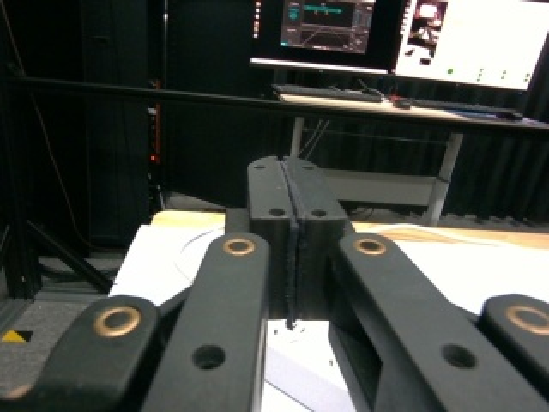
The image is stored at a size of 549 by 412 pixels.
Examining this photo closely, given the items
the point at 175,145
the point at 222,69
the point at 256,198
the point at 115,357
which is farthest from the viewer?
the point at 175,145

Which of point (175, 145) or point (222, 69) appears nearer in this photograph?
point (222, 69)

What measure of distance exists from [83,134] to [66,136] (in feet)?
0.189

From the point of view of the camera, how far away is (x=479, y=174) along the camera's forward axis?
2638 millimetres

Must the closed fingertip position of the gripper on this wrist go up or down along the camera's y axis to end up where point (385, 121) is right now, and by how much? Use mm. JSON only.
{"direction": "up", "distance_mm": 267}

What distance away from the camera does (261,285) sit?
6.7 cm

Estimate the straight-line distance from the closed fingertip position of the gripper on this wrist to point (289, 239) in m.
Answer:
0.022

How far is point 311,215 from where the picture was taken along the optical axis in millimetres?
89

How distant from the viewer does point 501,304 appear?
0.064 metres

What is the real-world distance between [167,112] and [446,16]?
1467 millimetres

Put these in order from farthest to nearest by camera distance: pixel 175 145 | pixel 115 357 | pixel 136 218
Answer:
pixel 175 145
pixel 136 218
pixel 115 357

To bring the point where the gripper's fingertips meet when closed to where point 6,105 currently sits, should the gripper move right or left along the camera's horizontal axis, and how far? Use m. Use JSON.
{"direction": "left", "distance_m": 0.810}

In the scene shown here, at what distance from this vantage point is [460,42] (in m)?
1.679

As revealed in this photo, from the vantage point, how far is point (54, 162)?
1246 mm

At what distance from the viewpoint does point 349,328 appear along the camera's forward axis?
0.081m

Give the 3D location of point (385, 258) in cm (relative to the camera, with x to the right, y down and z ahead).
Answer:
(2.2, 1.0, 7.5)

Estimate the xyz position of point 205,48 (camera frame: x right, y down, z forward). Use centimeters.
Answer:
(-36.8, -82.7, 194.2)

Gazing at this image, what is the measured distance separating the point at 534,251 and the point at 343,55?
4.422 feet

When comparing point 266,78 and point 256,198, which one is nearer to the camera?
point 256,198

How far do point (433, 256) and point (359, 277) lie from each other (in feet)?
1.467

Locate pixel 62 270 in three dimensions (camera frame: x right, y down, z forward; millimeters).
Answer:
(-839, 255, 1423)

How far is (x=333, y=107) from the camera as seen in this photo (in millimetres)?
1172

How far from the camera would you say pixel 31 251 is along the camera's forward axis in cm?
128.0

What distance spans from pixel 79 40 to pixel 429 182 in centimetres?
170.3

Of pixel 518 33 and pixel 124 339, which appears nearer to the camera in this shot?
pixel 124 339

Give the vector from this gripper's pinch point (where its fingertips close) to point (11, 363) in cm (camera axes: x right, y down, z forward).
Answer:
(-78.5, 46.4, 94.3)

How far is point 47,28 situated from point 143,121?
429mm
